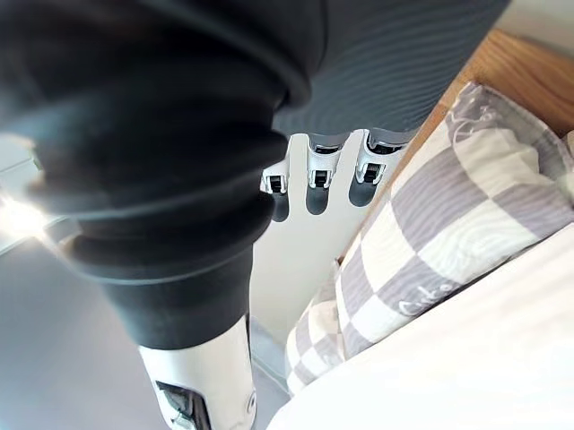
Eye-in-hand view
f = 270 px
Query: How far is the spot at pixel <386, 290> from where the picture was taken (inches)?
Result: 21 in
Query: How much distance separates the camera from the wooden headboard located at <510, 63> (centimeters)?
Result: 47 cm
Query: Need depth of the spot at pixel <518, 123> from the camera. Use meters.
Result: 0.42 m
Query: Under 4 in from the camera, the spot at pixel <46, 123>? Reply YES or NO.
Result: YES
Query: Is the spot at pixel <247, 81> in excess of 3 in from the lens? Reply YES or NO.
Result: NO
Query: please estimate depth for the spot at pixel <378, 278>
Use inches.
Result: 21 in
